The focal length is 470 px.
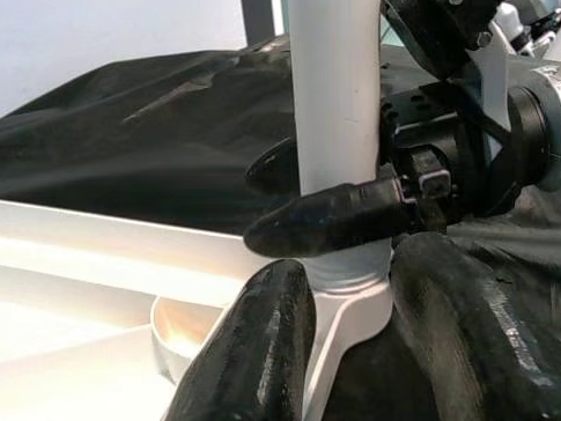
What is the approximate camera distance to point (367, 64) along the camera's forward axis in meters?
0.180

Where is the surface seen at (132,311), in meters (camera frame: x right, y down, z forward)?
(-0.075, 0.052, 0.245)

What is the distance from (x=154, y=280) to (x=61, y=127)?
0.884 feet

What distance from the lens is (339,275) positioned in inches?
8.34

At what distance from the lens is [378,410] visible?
204 millimetres

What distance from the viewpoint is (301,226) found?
19.4 cm

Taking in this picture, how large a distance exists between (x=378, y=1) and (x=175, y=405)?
0.158m

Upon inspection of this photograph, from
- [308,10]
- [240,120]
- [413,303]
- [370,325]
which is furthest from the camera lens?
[240,120]

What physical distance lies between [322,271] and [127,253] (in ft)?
0.377

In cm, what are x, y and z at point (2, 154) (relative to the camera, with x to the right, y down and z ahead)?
(-23.9, -4.8, 42.3)

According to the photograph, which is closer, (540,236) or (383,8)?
(383,8)

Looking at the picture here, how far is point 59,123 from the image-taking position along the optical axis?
1.512 ft

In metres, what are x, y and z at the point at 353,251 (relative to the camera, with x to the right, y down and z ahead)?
(0.033, 0.018, 0.205)

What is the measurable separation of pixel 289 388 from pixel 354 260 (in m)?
0.147

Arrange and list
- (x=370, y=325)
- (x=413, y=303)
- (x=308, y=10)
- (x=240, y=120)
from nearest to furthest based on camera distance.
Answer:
(x=413, y=303), (x=308, y=10), (x=370, y=325), (x=240, y=120)

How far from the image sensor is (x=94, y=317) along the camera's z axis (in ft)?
0.828

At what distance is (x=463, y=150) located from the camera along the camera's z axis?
194 mm

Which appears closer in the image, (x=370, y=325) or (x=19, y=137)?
(x=370, y=325)

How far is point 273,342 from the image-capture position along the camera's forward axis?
6.7 cm

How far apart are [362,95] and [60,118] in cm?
37.4

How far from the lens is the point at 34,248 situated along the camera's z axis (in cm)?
28.8

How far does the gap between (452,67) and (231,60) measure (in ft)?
1.391

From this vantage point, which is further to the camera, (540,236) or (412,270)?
(540,236)
